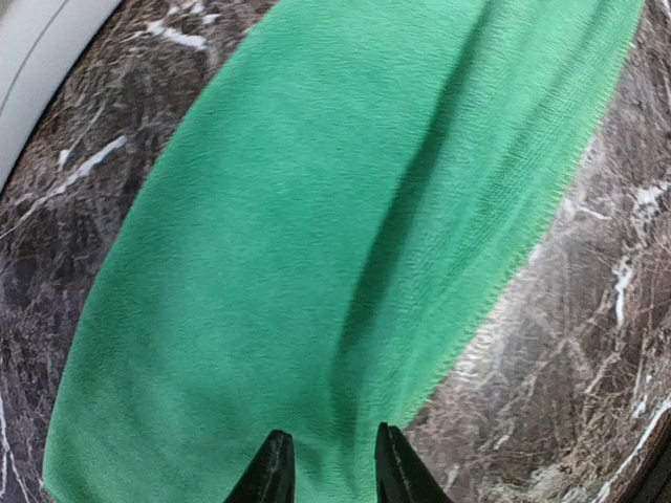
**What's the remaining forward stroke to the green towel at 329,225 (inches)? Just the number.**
2.3

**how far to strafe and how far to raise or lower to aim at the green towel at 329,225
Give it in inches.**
left by 0.1, up by 1.7

